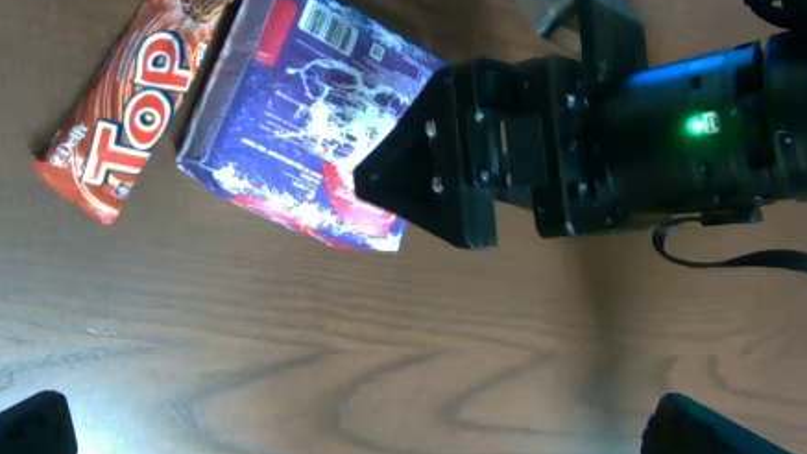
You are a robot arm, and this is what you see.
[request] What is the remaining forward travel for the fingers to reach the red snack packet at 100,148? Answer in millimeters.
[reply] 215
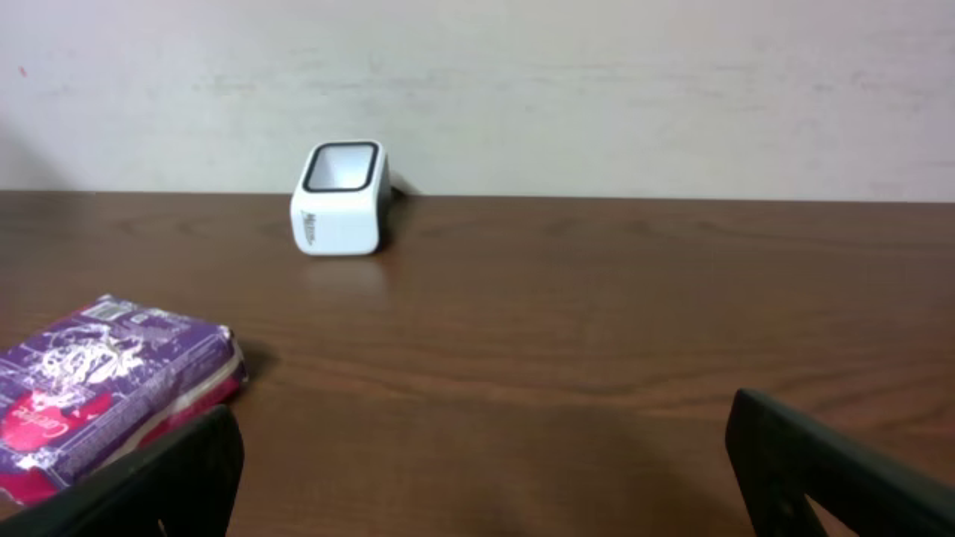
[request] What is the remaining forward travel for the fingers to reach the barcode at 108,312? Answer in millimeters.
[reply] 215
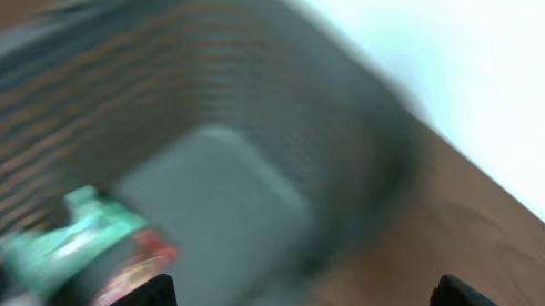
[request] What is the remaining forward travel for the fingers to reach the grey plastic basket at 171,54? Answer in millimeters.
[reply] 345
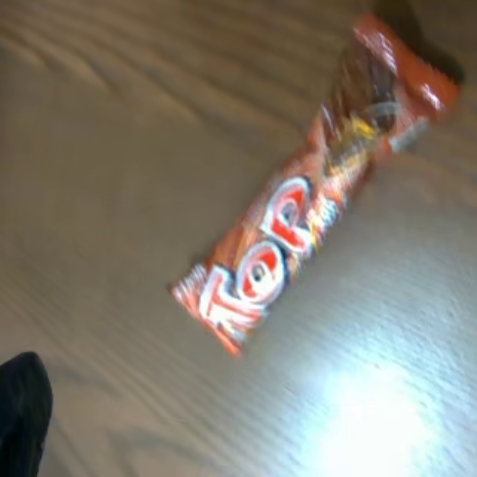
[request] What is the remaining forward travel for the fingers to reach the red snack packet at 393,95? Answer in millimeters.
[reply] 125
